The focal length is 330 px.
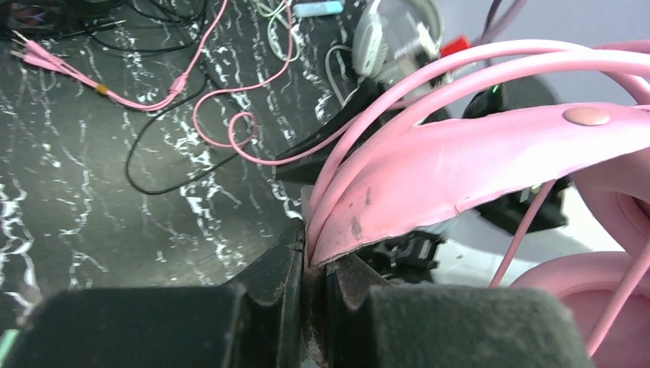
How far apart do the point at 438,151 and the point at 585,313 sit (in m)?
0.15

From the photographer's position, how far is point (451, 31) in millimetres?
691

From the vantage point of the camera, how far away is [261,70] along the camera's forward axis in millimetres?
568

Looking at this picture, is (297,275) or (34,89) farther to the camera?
(34,89)

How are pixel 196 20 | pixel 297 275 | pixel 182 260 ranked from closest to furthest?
pixel 297 275 → pixel 182 260 → pixel 196 20

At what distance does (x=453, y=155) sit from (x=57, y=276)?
450 millimetres

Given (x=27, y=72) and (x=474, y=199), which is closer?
(x=474, y=199)

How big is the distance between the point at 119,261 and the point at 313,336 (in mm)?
405

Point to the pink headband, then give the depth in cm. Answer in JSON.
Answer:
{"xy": [461, 161], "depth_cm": 9.4}

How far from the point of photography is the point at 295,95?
60.5 cm

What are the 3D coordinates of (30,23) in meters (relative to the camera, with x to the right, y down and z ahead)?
(-0.313, -0.178, 0.355)

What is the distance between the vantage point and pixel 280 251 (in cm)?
10.3

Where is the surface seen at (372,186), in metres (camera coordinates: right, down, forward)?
(0.016, 0.000, 0.101)

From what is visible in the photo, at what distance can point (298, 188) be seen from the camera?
584 millimetres

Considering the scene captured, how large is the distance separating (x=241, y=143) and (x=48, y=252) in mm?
280

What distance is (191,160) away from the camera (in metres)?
0.48

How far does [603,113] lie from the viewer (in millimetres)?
95

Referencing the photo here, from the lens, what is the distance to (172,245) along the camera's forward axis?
0.45 metres
